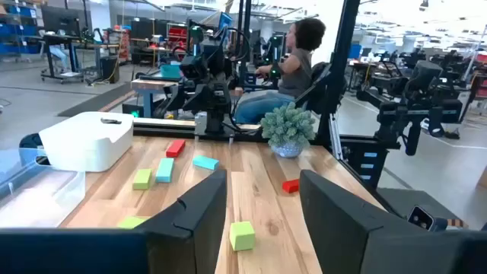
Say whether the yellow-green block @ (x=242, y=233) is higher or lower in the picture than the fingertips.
Lower.
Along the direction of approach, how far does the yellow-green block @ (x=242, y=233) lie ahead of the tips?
7.6 inches.
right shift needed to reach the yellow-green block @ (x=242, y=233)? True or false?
False.
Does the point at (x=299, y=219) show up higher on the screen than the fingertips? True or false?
False.
